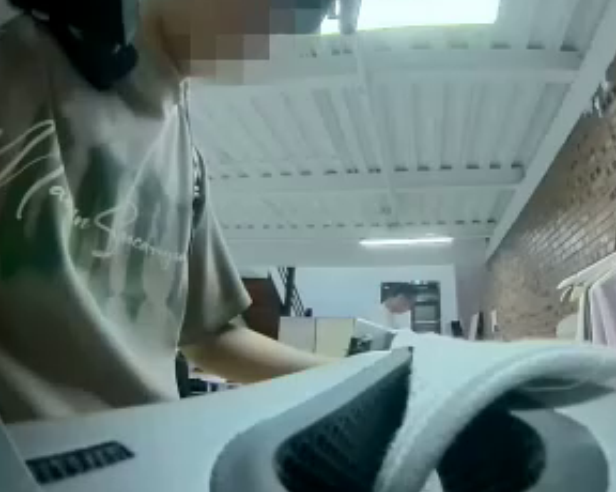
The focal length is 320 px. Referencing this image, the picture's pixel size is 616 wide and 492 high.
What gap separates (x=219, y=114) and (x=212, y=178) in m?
1.212

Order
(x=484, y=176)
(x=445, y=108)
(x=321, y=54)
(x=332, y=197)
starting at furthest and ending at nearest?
(x=332, y=197) → (x=484, y=176) → (x=445, y=108) → (x=321, y=54)

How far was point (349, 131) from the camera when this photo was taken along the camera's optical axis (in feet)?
8.401

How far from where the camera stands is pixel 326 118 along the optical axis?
8.001 feet

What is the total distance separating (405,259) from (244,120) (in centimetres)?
260.2

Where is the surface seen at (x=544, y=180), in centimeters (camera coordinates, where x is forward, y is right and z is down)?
(193.2, 173.3, -44.7)

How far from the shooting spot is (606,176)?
1116 mm

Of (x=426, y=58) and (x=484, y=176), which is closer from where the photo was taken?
(x=426, y=58)

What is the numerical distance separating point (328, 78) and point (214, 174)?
2.160 meters

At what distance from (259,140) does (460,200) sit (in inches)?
87.32

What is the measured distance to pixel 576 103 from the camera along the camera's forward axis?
1.303m

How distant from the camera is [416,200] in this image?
3.432m

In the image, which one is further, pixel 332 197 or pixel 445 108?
pixel 332 197

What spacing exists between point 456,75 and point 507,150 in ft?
4.207

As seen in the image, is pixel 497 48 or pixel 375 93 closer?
pixel 497 48

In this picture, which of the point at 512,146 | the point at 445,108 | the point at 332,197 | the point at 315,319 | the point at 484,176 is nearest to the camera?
the point at 445,108

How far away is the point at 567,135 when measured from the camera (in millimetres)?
1476

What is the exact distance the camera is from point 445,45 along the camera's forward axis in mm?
1561

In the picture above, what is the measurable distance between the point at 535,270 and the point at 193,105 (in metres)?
3.144

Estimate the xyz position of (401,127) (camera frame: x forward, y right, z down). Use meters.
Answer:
(2.390, 0.714, -0.948)

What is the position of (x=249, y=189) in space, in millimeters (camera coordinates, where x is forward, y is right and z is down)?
(3586, -649, -598)

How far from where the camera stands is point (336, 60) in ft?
5.896

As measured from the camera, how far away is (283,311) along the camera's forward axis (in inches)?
275.69
